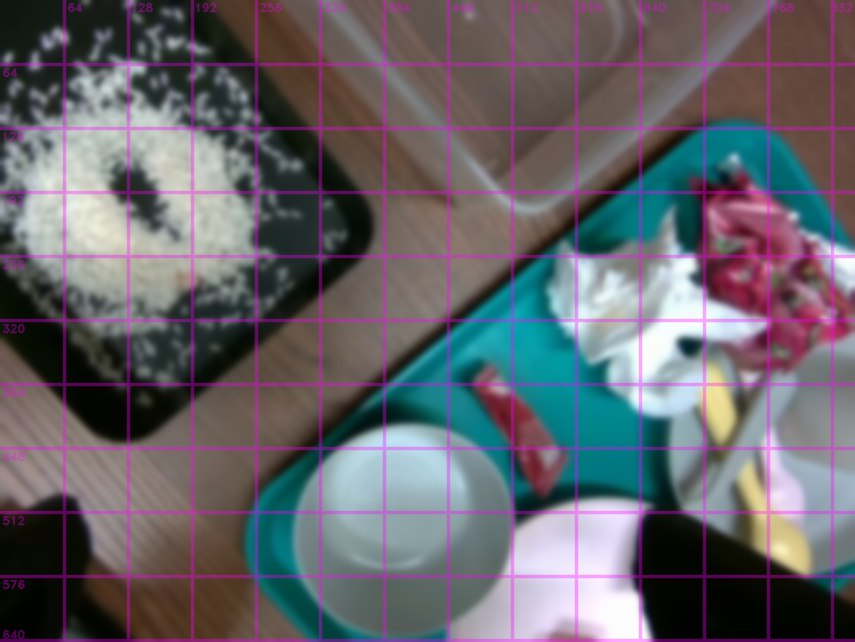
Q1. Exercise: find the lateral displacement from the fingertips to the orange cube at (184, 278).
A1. Left: 10.1 cm.

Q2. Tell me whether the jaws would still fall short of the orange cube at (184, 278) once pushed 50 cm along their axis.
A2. No.

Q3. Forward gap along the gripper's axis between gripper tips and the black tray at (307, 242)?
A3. Approx. 25.2 cm.

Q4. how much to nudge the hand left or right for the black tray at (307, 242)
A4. Left: 3.2 cm.

